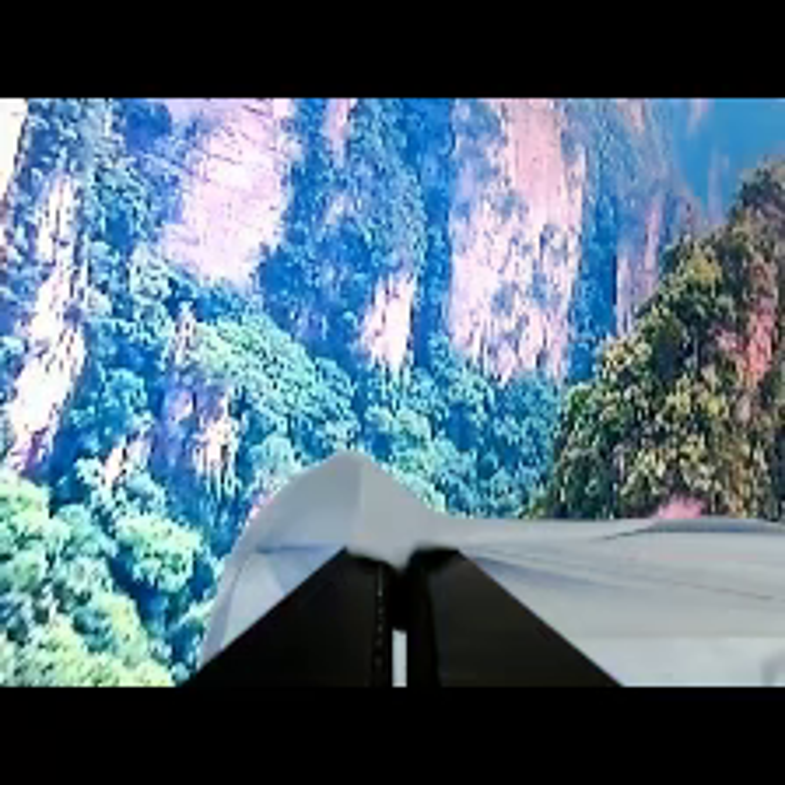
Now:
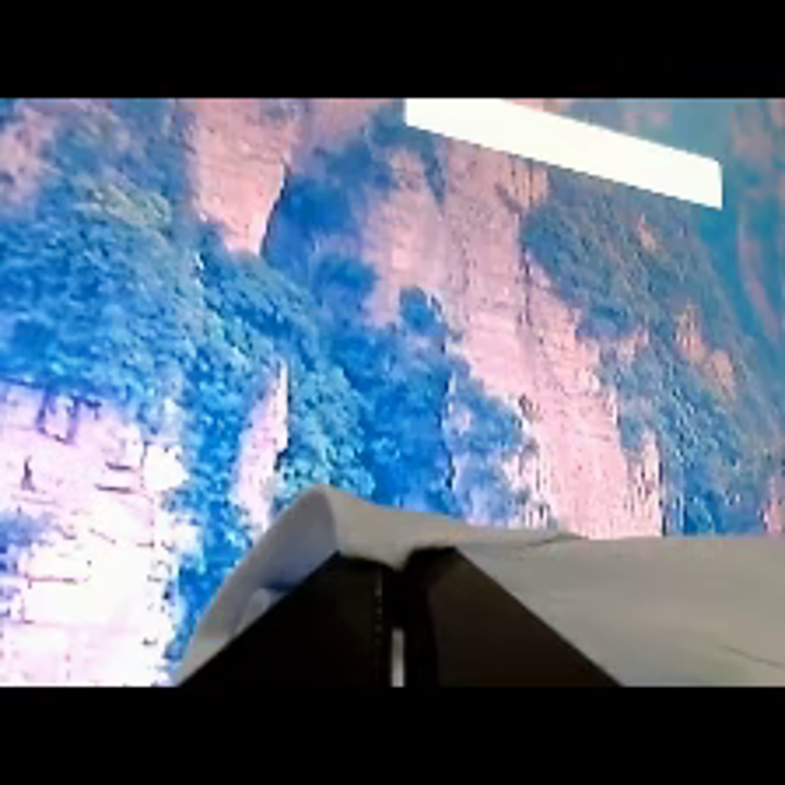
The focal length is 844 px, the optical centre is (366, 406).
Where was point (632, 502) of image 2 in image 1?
[564, 190]
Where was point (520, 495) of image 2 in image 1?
[494, 169]
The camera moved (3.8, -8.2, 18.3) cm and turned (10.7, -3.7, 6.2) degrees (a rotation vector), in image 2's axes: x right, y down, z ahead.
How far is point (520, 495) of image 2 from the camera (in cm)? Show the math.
In image 1: (494, 169)
Lens distortion: small
Without the rotation = (494, 169) rotated by (-10.7, 3.7, -6.2) degrees = (527, 316)
Parallax in y = 316 - 495 = -179 px
Pixels from centre = 316 - 406 = -90 px
Depth = (focal length * move down - pixels from centre * move ahead) / parallax = (844 * (-8.2) - (-90) * 18.3) / (-179) = (-6920.8 - (-1647)) / (-179) = -5273.8 / (-179) = 29.5 cm
